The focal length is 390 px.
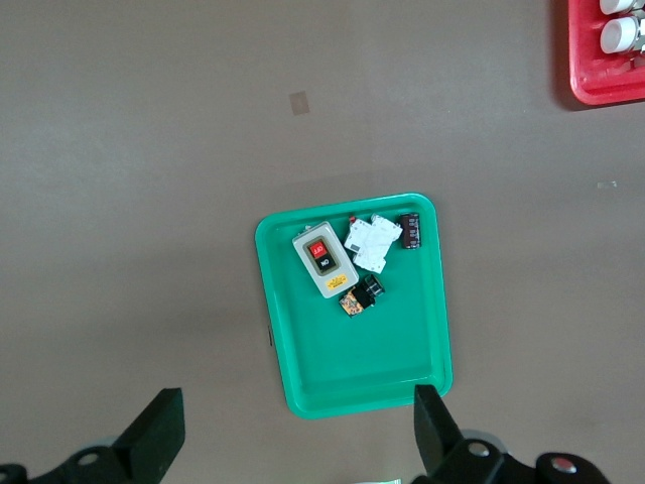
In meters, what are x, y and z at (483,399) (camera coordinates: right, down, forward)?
(0.265, 0.258, 0.653)

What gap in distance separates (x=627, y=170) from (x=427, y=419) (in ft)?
2.108

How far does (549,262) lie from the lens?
23.94 inches

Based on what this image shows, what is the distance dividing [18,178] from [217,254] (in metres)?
0.309

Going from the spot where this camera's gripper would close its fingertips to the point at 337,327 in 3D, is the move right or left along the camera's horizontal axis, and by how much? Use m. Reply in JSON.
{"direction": "right", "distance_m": 0.028}

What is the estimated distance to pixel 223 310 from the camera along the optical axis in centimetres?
61.6

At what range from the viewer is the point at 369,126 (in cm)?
56.5

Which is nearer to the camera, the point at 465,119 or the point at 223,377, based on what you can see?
the point at 465,119

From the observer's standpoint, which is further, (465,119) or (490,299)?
(490,299)

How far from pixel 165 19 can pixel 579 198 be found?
65.5 cm

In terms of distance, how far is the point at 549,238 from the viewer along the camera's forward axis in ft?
1.972

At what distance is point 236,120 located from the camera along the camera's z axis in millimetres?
560

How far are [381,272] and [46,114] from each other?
0.540 m

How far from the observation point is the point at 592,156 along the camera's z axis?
0.578 m

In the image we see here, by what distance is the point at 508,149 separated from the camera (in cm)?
57.4

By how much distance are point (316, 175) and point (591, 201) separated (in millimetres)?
420

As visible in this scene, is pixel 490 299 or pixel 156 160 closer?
pixel 156 160

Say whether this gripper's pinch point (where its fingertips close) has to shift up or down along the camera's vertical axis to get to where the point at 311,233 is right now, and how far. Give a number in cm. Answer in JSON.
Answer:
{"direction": "up", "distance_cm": 8.1}

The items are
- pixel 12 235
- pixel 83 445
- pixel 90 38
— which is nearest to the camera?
pixel 90 38

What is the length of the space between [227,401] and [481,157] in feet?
1.832

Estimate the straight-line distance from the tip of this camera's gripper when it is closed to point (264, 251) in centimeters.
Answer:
43.0

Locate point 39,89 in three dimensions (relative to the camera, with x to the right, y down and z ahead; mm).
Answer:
(-404, -222, 548)

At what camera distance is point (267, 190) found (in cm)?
58.0

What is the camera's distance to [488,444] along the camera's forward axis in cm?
10.6

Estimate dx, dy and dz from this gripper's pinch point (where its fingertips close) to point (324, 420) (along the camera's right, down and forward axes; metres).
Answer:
(0.007, 0.232, 0.492)

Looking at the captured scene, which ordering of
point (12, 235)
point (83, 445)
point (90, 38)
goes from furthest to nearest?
point (83, 445), point (12, 235), point (90, 38)

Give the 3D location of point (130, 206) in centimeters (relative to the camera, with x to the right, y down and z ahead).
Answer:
(-29.2, -6.0, 58.2)
